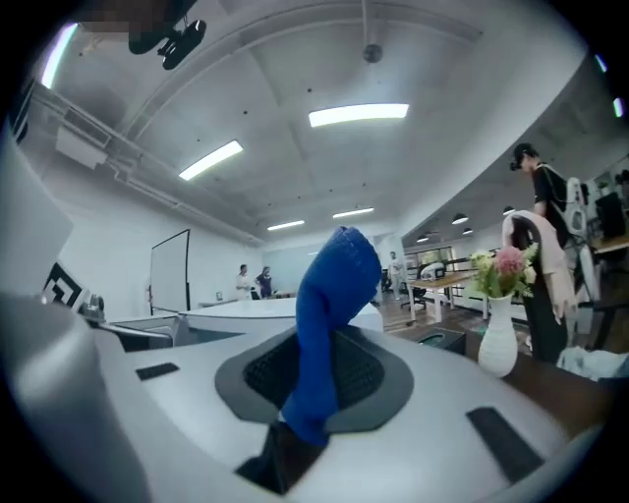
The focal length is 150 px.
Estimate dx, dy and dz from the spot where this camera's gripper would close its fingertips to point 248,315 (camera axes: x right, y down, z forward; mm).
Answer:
(-124, 71, 148)

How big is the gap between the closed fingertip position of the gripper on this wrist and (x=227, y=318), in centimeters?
23.7

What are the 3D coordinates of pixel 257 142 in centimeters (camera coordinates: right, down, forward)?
(-123.3, -226.2, 259.0)

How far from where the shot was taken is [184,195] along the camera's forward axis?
8.904 feet

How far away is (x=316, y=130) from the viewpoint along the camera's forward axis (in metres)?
2.529

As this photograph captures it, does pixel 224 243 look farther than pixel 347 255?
Yes

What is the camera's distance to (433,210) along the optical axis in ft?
9.828

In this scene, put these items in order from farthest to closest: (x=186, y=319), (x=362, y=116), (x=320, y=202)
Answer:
(x=320, y=202), (x=362, y=116), (x=186, y=319)

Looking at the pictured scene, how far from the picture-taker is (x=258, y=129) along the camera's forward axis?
2.275 metres

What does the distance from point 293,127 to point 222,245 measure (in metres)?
3.804

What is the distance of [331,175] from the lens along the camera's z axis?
4.046 metres

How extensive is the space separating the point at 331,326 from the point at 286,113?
324.0cm

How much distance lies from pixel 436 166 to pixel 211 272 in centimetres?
610.2

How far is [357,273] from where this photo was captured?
9.1 cm

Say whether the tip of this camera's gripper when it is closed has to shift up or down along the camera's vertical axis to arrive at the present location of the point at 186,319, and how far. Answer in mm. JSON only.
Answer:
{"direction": "down", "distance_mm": 112}

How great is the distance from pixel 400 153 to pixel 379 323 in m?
4.495

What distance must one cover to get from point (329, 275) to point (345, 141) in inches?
149.07

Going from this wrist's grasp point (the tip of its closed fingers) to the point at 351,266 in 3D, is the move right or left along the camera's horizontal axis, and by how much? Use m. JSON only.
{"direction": "right", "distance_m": 0.029}

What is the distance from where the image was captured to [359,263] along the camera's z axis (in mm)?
91

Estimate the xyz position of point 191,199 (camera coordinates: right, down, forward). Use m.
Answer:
(-3.101, -1.255, 2.912)

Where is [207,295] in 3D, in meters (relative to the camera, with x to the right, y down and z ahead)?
(-2.866, 1.174, 3.308)

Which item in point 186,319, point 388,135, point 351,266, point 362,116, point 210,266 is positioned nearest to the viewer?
point 351,266

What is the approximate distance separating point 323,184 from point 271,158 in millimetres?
1829

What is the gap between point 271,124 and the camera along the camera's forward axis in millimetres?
2228

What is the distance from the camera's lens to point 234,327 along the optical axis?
0.247m

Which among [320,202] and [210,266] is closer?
[210,266]

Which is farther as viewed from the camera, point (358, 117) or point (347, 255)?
point (358, 117)
